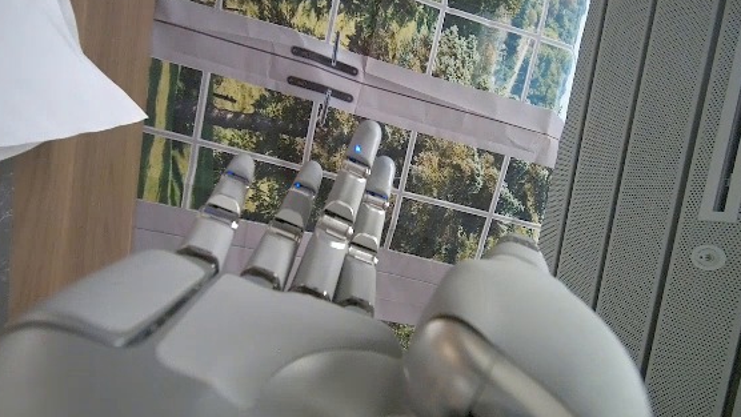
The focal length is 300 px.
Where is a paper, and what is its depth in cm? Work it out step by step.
Position in the image: (207, 39)
Edge pixels: (155, 23), (558, 140)
Span in the image = sqrt((558 - 155)^2 + (140 - 23)^2) = 420 px
Actual span: about 77.9 cm
Depth = focal length * actual span / span in the image = 300 * 77.9 / 420 = 55.6 cm
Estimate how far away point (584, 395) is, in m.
0.04
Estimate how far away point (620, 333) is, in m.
1.10
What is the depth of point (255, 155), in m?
0.56
